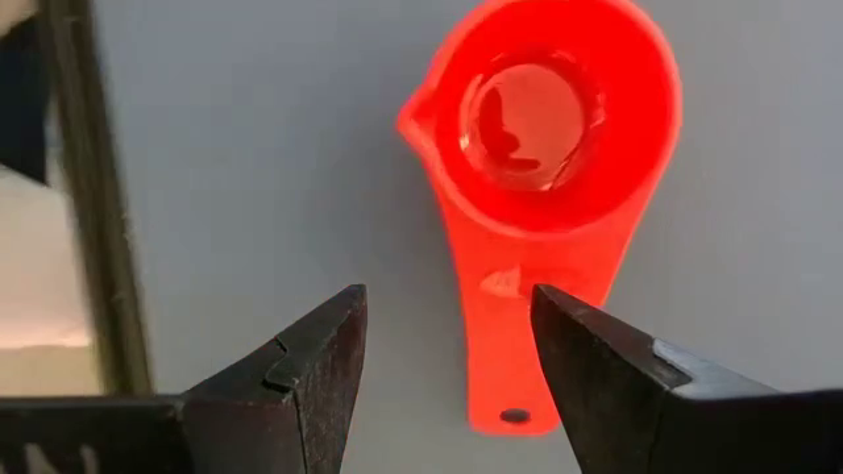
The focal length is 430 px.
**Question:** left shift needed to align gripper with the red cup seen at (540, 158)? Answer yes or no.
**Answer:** No.

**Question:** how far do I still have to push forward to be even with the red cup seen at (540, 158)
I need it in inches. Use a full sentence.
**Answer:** Depth-wise, along the approach, the red cup seen at (540, 158) lies in front of the fingers by 1.0 inches.

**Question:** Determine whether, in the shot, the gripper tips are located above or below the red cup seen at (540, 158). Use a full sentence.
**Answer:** The gripper tips appear below the red cup seen at (540, 158) in the shot.

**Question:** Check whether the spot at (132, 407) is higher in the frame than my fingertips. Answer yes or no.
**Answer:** No.

